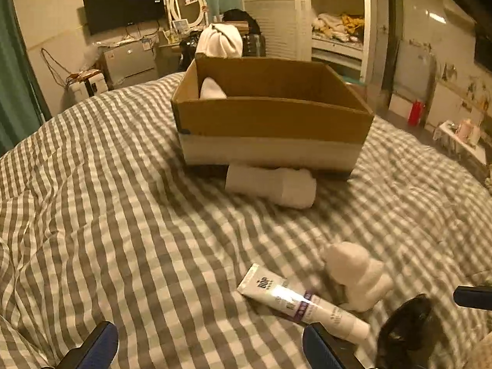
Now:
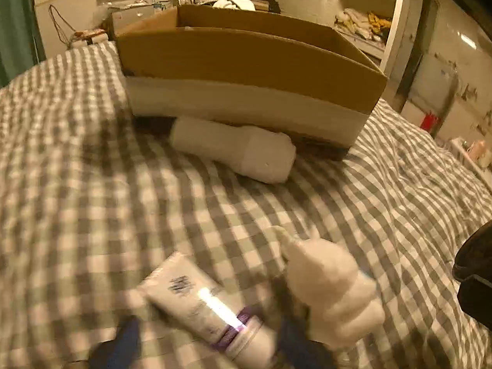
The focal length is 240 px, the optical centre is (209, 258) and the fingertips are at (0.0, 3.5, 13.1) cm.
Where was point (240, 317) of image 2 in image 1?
[305, 297]
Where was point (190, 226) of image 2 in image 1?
[258, 246]
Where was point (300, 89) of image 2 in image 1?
[313, 136]
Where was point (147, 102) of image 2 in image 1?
[199, 154]
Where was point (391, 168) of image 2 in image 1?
[385, 178]
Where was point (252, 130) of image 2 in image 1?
[283, 171]
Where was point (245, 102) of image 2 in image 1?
[275, 150]
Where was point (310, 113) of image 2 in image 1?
[322, 152]
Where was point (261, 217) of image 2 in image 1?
[302, 233]
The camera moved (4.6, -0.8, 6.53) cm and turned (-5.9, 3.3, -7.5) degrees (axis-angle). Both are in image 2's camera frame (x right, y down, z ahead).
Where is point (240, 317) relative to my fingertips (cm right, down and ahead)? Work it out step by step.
Match in image 1: (305, 297)
Lens distortion: too large to triangulate
Estimated depth ~ 11.4 cm
Right of the camera = (x - centre x) * depth / focal length = (240 - 209) * 11.4 / 240 = 1.5 cm
Down from the camera = (y - centre y) * depth / focal length = (317 - 258) * 11.4 / 240 = 2.8 cm
Offset = (right, down, depth) - fingertips = (1.5, 2.8, 11.4) - (0.0, 3.5, 13.1) = (1.5, -0.7, -1.7) cm
Would the fingertips close on that exact spot? maybe
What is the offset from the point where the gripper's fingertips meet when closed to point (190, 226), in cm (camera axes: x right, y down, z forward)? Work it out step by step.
Match in image 1: (258, 246)
Lens distortion: small
Corrected for the turn = (258, 246) rotated by (5.9, -3.3, 7.5) degrees = (247, 227)
Parallax in x = 247 - 190 = 57 px
Pixels from centre = 247 - 209 = 38 px
Depth = (focal length * move right - pixels from centre * move ahead) / parallax = (240 * 4.6 - 38 * 6.53) / 57 = (1104 - 248.14) / 57 = 855.86 / 57 = 15.0 cm
Right of the camera = (x - centre x) * depth / focal length = (190 - 209) * 15.0 / 240 = -1.2 cm
Down from the camera = (y - centre y) * depth / focal length = (226 - 258) * 15.0 / 240 = -2.0 cm
Offset = (right, down, depth) - fingertips = (-1.2, -2.0, 15.0) - (0.0, 3.5, 13.1) = (-1.2, -5.5, 1.9) cm
Would the fingertips close on that exact spot? no
